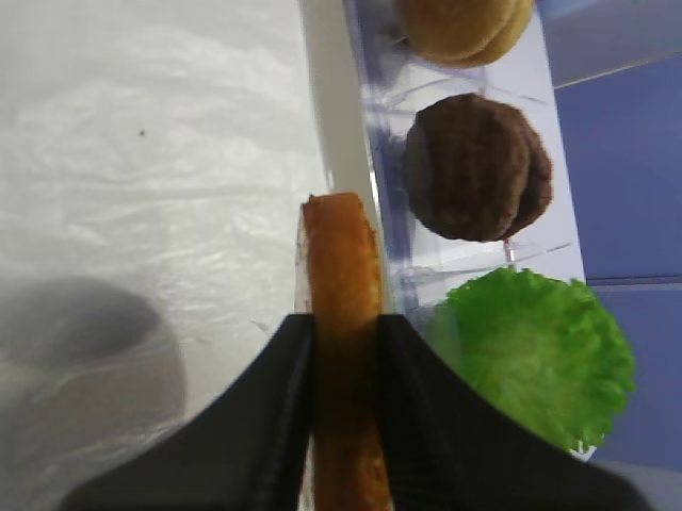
The range offset of the spot at x=244, y=261 beyond the bun at x=343, y=320 is 13.4 centimeters.
The spot at x=63, y=127 appears at a camera distance of 19.3 centimeters.
The spot at x=568, y=235 and the bun at x=343, y=320 sit about 54.2 centimeters from each other.
The distance from the camera to the spot at x=412, y=47 is 34.8 centimeters.
Between the spot at x=620, y=440 and the spot at x=667, y=110, the one lying at greater depth is the spot at x=620, y=440.
Along the camera's viewing axis, the spot at x=51, y=162 is 18.8 centimeters out.
From where the picture was taken, the spot at x=568, y=235 is about 59.0 centimeters away.
